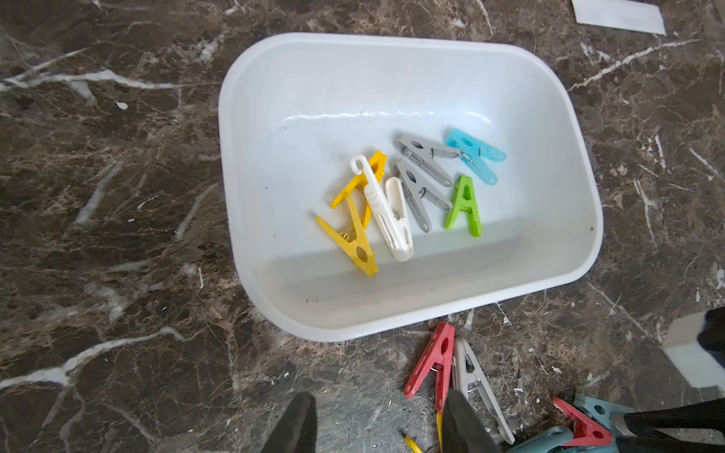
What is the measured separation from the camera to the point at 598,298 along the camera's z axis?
28.8 centimetres

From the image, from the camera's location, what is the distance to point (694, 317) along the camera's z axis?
0.609 ft

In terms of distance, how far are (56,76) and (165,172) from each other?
0.085 metres

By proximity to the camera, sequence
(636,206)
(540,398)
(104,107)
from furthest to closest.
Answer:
(636,206), (540,398), (104,107)

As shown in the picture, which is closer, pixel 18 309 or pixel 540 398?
pixel 18 309

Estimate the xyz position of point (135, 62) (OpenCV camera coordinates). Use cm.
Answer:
(-15.3, -10.5, 22.7)

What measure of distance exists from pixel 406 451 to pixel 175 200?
0.221 metres

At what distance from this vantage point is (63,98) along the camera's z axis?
0.693ft

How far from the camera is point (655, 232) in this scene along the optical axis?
0.324 metres

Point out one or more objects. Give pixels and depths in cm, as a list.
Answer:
- white storage box [231, 140]: 16.7 cm

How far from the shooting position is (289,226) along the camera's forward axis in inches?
8.95

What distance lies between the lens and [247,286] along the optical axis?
154 mm

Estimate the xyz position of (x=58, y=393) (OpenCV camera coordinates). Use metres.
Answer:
(-0.164, 0.085, 0.181)

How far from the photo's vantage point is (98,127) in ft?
0.698

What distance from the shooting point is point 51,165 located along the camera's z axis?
0.664 ft

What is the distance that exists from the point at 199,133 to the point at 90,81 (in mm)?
70

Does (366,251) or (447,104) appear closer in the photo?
(366,251)

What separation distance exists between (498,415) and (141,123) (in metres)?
0.309
